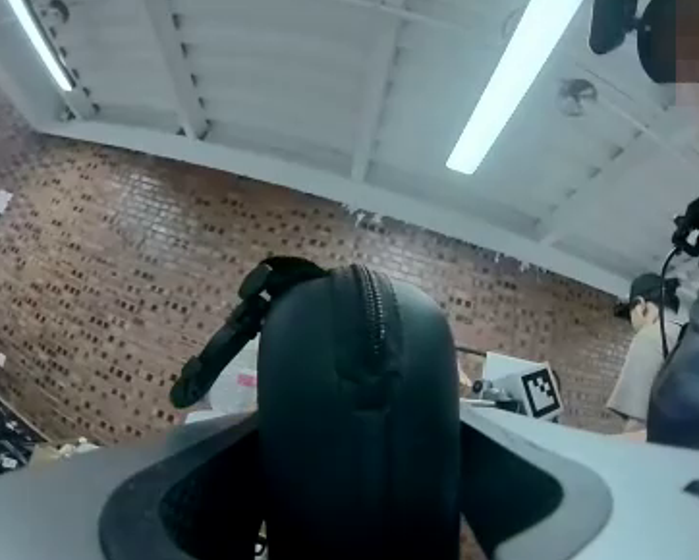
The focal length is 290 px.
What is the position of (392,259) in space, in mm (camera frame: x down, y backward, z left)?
(-145, -2073, -313)

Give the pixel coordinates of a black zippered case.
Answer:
[363, 503]

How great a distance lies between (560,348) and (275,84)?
2.975m

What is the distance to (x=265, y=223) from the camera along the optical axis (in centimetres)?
206.2

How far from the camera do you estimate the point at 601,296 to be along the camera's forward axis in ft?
7.267

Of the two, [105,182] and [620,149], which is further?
[105,182]

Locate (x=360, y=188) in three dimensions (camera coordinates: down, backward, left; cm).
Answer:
(-73.4, -225.2, -8.3)

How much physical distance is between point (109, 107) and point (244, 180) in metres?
2.005

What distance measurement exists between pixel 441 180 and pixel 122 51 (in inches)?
115.15

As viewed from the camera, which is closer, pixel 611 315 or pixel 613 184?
pixel 613 184

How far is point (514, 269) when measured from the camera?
2174 millimetres

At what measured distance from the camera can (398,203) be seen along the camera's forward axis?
2241mm

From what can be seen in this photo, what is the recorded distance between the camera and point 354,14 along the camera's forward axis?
48.96 inches

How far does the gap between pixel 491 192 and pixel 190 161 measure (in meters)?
2.565

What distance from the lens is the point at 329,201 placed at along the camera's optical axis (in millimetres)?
2184

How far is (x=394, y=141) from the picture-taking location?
6.736 feet

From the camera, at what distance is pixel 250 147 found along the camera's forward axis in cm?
229.1

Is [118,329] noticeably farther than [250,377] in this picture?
Yes
